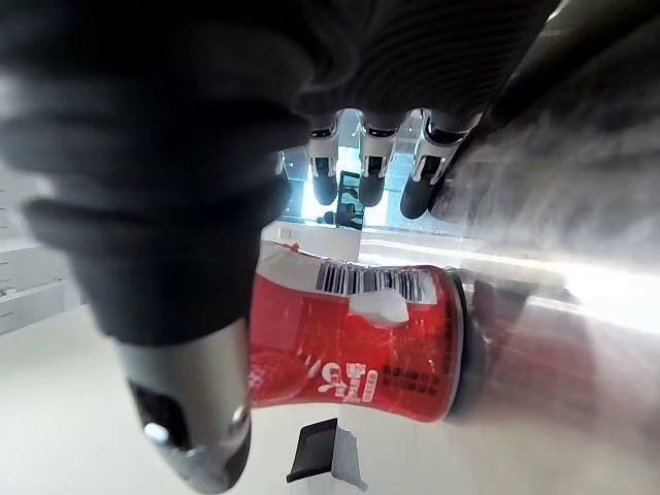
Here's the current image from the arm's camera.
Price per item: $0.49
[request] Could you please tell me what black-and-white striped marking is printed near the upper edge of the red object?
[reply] A barcode
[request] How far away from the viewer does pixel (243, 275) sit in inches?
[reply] 2.5 inches
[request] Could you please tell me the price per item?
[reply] $0.49
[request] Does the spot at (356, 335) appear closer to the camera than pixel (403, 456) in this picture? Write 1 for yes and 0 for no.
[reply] 1
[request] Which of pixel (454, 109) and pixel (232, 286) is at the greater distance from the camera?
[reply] pixel (454, 109)
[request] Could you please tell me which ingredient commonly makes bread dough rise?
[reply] Yeast
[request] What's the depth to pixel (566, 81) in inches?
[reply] 3.2 inches
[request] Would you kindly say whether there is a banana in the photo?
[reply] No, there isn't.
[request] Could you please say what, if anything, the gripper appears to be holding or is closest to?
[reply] A red can
